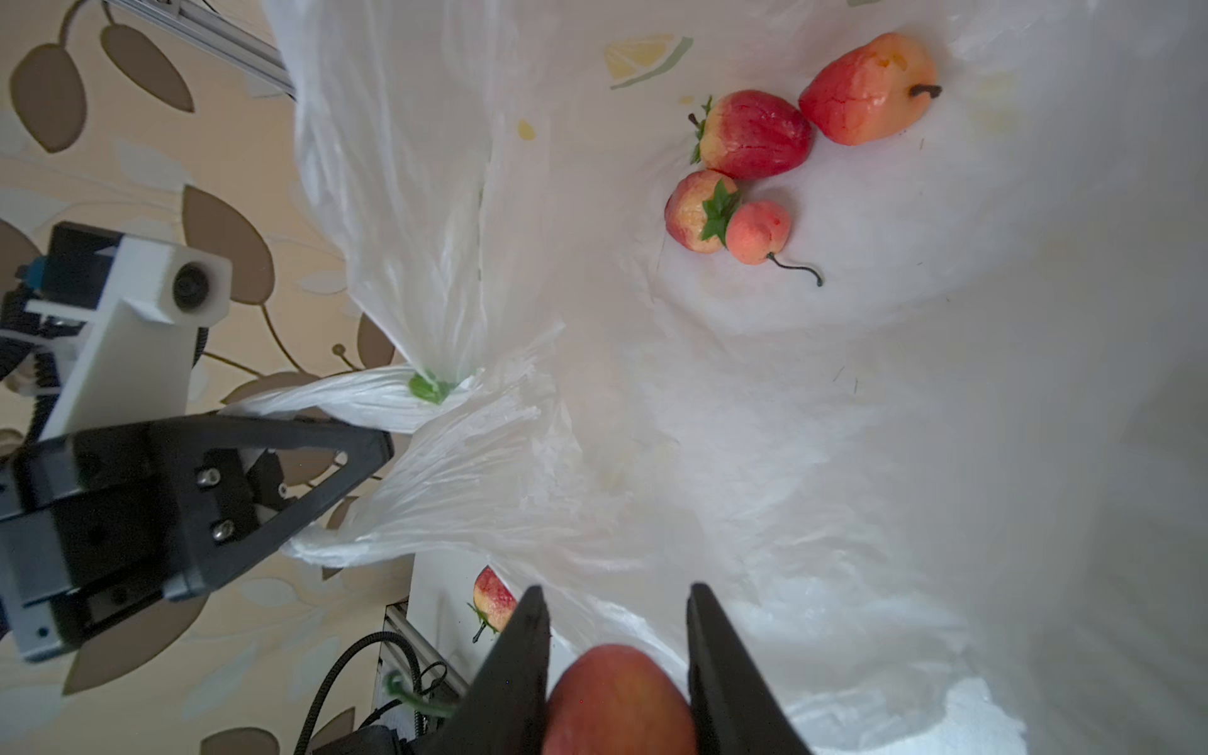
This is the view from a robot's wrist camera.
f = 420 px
[request] Hey, how wide's the small round orange-pink fruit at (x=761, y=224) in centimeters?
[reply] 3.8
[request] Which is closest to the camera between the small round orange-pink fruit at (x=761, y=224) and the red fruit at (x=618, y=709)?
[reply] red fruit
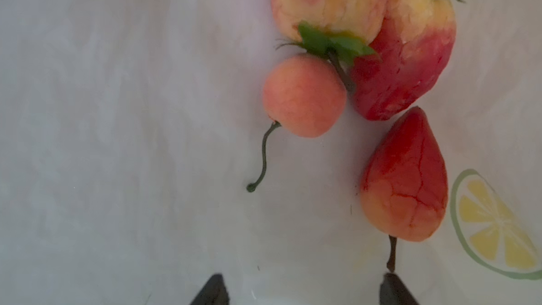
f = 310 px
[request] Hey, how wide's the red fruit at (x=402, y=195) in centimeters?
[reply] 4.8
